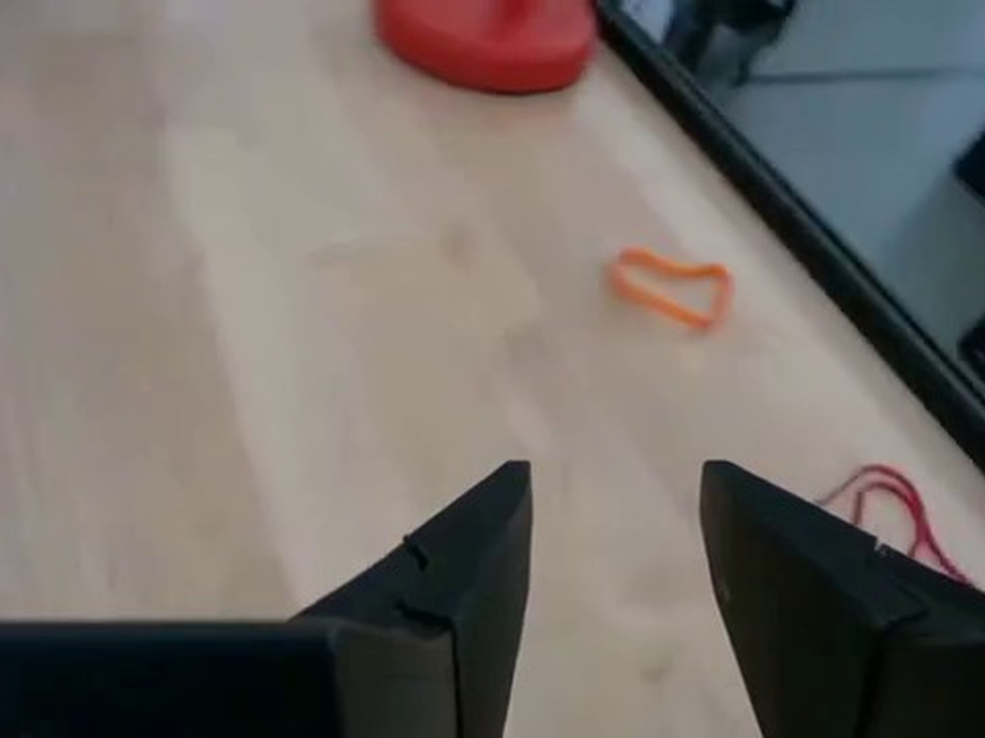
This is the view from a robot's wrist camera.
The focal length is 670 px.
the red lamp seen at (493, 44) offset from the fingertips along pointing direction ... 33.9 cm
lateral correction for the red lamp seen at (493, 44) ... left
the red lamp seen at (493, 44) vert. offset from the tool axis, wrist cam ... up 10.1 cm
